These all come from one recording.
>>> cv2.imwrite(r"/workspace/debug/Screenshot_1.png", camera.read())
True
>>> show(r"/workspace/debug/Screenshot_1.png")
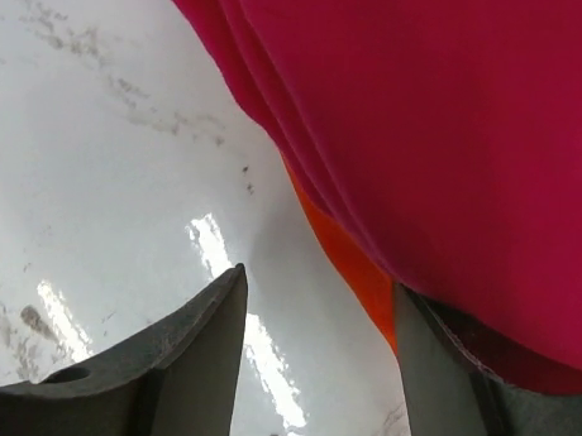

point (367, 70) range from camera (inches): 5.6
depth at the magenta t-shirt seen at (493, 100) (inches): 5.8
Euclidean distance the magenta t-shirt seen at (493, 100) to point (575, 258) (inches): 2.3
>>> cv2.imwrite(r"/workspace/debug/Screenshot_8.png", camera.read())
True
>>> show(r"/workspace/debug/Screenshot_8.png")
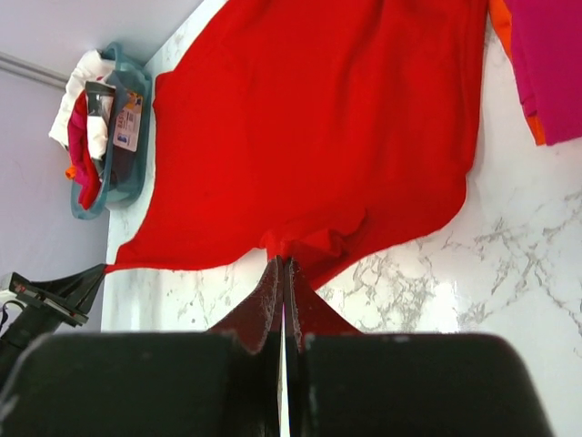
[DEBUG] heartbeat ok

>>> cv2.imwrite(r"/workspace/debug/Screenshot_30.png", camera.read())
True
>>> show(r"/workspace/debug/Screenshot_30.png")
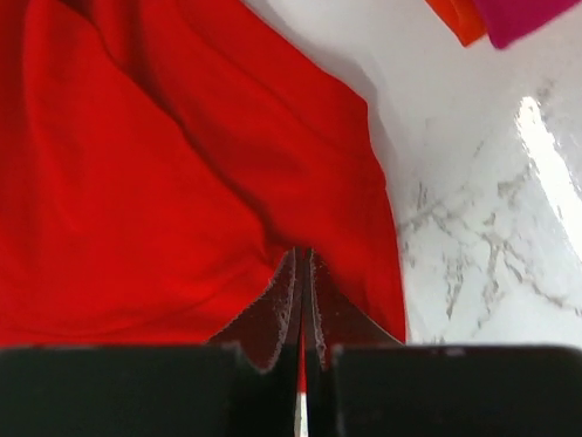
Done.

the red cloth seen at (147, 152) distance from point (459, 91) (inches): 4.8
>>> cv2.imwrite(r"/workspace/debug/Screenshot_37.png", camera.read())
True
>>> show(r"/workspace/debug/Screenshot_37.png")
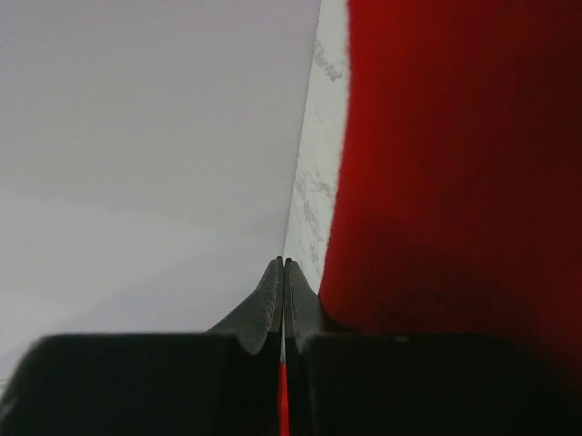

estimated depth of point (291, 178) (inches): 17.0
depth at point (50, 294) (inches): 22.4
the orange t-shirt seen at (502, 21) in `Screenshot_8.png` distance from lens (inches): 10.1
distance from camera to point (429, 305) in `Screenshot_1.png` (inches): 4.3
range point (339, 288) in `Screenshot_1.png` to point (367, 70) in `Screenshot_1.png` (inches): 2.7
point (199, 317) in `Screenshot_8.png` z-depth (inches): 20.3
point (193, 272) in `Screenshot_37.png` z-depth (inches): 23.7
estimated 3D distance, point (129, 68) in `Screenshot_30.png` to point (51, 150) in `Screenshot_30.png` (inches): 2.0
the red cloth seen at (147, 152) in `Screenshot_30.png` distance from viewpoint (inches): 7.3
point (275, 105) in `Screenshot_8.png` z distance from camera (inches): 17.3
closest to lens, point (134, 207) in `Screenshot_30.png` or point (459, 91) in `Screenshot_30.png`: point (459, 91) in `Screenshot_30.png`
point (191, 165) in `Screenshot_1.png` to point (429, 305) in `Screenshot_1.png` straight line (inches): 3.4
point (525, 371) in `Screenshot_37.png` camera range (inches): 1.3
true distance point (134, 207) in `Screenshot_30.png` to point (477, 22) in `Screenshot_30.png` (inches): 5.8
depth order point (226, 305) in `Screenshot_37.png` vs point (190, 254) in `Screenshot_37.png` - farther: point (226, 305) in `Screenshot_37.png`
